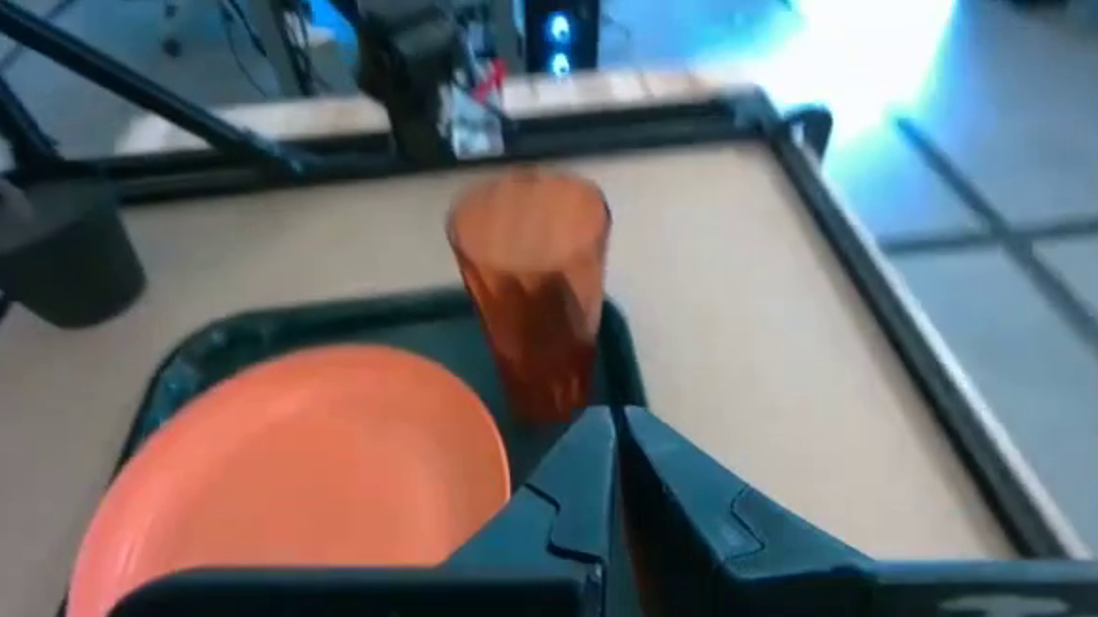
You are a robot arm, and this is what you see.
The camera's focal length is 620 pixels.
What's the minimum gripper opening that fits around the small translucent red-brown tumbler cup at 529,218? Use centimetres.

7.6 cm

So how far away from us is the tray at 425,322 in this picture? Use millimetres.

520 mm

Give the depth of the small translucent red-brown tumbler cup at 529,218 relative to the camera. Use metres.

0.372 m

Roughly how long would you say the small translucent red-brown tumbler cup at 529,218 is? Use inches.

6.4 in

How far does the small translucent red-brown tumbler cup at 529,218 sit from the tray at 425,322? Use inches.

7.3 in

